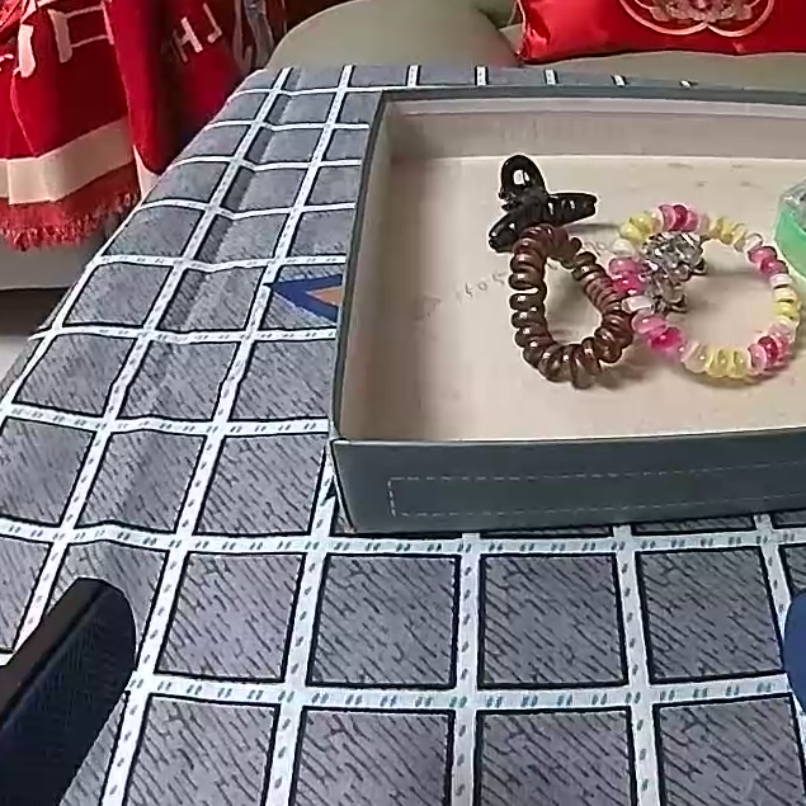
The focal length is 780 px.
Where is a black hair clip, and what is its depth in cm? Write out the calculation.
Pixel: (529, 204)
Edges: (503, 202), (588, 217)
Apparent span = sqrt((588 - 503)^2 + (217 - 202)^2) = 86 px
Physical span: about 3.3 cm
Distance from the camera = focal length * physical span / apparent span = 780 * 3.3 / 86 = 29.9 cm
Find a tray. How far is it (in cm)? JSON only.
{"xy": [424, 411], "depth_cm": 22.8}
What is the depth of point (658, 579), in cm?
18.6
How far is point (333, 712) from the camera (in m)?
0.163
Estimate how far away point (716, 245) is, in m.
0.289
